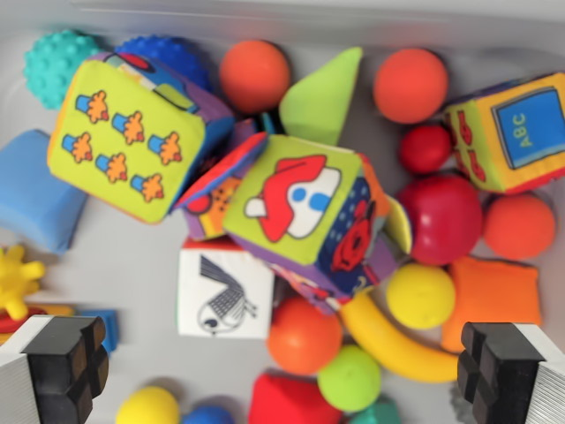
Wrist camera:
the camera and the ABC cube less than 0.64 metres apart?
Yes

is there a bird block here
Yes

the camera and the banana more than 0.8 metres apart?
No

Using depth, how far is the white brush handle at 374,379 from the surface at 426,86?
No white brush handle visible

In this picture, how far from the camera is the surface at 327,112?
0.337 metres

